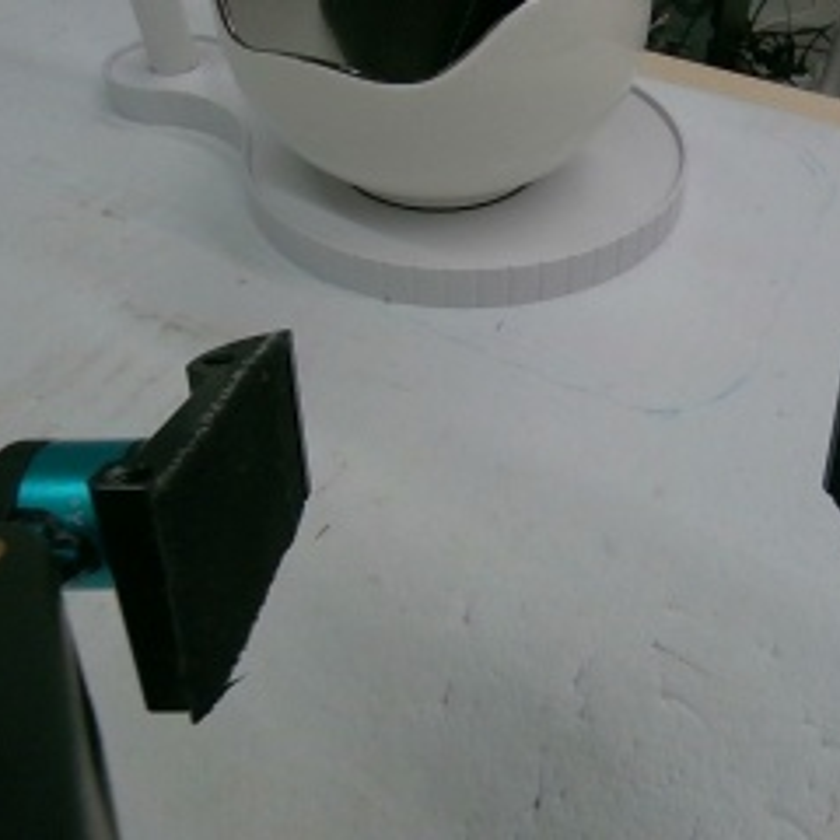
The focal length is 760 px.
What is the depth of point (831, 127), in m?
0.33
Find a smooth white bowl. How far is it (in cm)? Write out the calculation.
Position in the image: (442, 141)
Edge pixels: (253, 103), (617, 103)
Size in the image = 617 − 253 = 364 px
True size ≈ 10.9 cm
Depth = focal length × true size ÷ size in the image = 760 × 10.9 ÷ 364 = 22.8 cm
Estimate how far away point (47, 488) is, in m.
0.08
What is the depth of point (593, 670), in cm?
16.4
